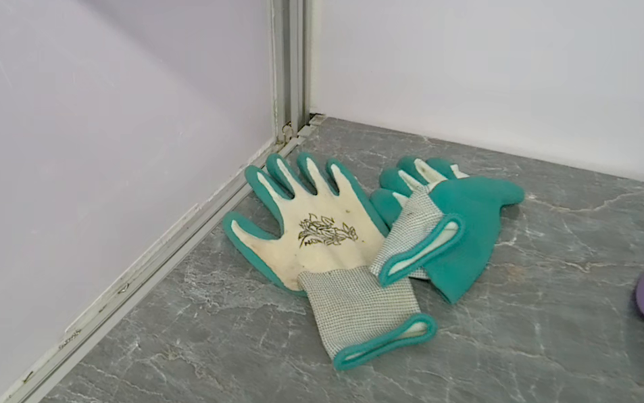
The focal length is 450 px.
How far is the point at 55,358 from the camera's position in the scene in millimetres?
317

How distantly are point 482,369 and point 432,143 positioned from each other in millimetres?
256

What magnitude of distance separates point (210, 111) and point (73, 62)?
16.4 centimetres

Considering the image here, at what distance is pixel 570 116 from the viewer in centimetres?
48.3

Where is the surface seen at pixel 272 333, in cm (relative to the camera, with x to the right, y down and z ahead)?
(-3.3, 8.2, 29.5)

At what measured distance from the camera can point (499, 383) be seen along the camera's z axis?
0.906 feet

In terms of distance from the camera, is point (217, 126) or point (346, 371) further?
point (217, 126)

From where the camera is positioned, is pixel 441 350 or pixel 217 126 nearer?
pixel 441 350

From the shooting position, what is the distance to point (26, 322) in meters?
0.296

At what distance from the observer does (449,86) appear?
512 mm

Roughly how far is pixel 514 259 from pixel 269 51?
0.323 meters

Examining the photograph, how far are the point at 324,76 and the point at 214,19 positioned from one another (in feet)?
0.537

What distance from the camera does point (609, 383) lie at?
0.921 feet

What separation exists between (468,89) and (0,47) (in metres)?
0.418

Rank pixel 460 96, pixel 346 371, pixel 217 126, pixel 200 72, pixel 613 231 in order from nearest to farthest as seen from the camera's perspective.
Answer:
pixel 346 371, pixel 613 231, pixel 200 72, pixel 217 126, pixel 460 96

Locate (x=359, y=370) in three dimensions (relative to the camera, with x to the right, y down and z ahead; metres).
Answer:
(0.021, 0.097, 0.276)

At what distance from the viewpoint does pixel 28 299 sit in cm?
29.5

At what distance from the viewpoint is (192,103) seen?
42.4 centimetres

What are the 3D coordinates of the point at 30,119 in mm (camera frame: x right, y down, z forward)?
(-192, -52, 277)

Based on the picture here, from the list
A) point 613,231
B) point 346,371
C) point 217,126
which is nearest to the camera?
point 346,371

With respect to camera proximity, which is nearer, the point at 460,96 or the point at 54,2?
the point at 54,2

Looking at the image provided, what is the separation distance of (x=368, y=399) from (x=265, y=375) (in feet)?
0.201

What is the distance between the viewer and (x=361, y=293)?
30.5 cm
